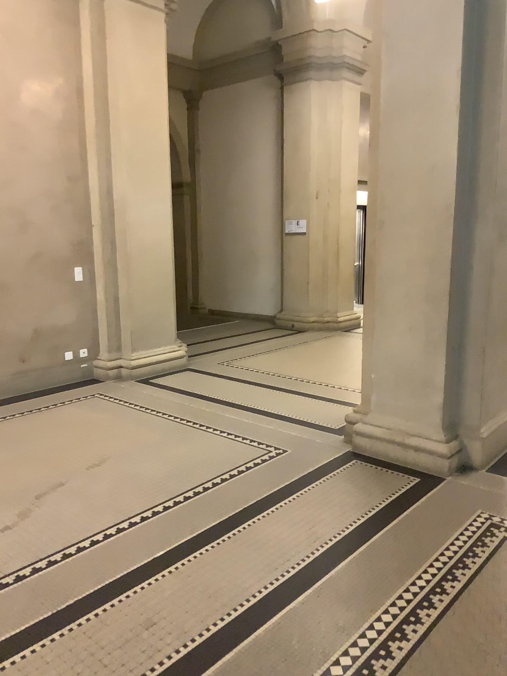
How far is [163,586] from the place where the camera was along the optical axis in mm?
2500

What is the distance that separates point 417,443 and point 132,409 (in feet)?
8.14

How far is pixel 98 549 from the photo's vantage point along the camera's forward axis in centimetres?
281

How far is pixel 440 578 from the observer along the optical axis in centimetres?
251

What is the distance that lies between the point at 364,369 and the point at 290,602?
194cm

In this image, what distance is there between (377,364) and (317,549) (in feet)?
5.11

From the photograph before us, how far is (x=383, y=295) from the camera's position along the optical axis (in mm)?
3859

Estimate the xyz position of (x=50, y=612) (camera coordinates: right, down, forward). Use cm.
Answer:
(-84, 117, 232)

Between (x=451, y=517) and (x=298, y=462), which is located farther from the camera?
(x=298, y=462)

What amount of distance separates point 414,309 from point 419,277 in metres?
0.21

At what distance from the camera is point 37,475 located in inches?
144

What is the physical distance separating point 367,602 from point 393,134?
9.15ft

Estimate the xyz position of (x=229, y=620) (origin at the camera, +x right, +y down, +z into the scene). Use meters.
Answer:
(-0.09, 1.17, 2.25)

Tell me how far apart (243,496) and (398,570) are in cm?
107

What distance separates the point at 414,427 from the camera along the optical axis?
382cm

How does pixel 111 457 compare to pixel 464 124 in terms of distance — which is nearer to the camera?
pixel 464 124

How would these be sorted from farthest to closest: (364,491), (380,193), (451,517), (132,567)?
(380,193)
(364,491)
(451,517)
(132,567)

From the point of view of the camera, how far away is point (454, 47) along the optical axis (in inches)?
131

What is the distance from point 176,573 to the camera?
103 inches

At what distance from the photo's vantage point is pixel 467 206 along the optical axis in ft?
11.7

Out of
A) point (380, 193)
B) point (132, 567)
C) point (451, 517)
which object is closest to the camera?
point (132, 567)

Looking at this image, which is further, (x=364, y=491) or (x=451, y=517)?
(x=364, y=491)

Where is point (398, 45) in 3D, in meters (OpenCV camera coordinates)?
(0.94, -1.83, 3.58)
